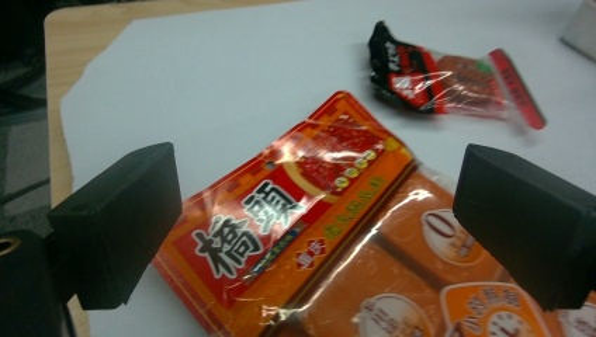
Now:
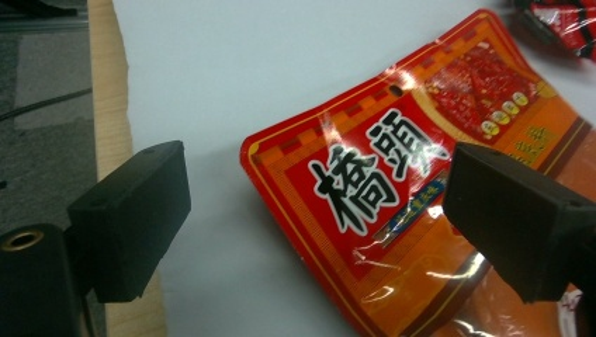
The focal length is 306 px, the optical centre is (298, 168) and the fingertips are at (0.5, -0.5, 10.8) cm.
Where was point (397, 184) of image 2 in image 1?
[262, 237]
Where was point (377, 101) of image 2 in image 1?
[253, 176]
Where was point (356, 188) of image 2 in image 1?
[230, 245]
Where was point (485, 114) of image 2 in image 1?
[339, 172]
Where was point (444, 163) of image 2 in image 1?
[301, 216]
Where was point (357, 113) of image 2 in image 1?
[236, 188]
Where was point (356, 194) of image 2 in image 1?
[230, 249]
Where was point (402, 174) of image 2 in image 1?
[267, 229]
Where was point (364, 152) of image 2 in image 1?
[238, 217]
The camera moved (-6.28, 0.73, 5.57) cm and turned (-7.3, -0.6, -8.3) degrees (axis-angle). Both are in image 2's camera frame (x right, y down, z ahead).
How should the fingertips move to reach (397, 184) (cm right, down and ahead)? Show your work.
Match in image 1: (262, 237)
Lens distortion: small
Corrected for the turn = (262, 237) rotated by (7.3, 0.6, 8.3) degrees = (259, 192)
Disparity in x = 259 - 397 = -138 px
Pixels from centre = 259 - 298 = -39 px
Depth = (focal length · move right - pixels from centre · move ahead) / disparity = (306 · (-6.28) - (-39) · 5.57) / (-138) = (-1921.68 - (-217.23)) / (-138) = -1704.45 / (-138) = 12.4 cm
Right of the camera = (x - centre x) · depth / focal length = (397 - 298) · 12.4 / 306 = 4.0 cm
Down from the camera = (y - centre y) · depth / focal length = (184 - 168) · 12.4 / 306 = 0.6 cm
Offset = (right, down, depth) - fingertips = (4.0, 0.6, 12.4) - (0.5, -0.5, 10.8) = (3.5, 1.1, 1.6) cm
Between the fingers? maybe
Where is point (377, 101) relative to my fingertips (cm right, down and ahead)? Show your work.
Match in image 1: (253, 176)
Lens distortion: small
Corrected for the turn = (253, 176) rotated by (7.3, 0.6, 8.3) degrees = (258, 131)
Disparity in x = 258 - 377 = -119 px
Pixels from centre = 258 - 298 = -40 px
Depth = (focal length · move right - pixels from centre · move ahead) / disparity = (306 · (-6.28) - (-40) · 5.57) / (-119) = (-1921.68 - (-222.8)) / (-119) = -1698.88 / (-119) = 14.3 cm
Right of the camera = (x - centre x) · depth / focal length = (377 - 298) · 14.3 / 306 = 3.7 cm
Down from the camera = (y - centre y) · depth / focal length = (101 - 168) · 14.3 / 306 = -3.1 cm
Offset = (right, down, depth) - fingertips = (3.7, -3.1, 14.3) - (0.5, -0.5, 10.8) = (3.2, -2.6, 3.5) cm
Between the fingers? no
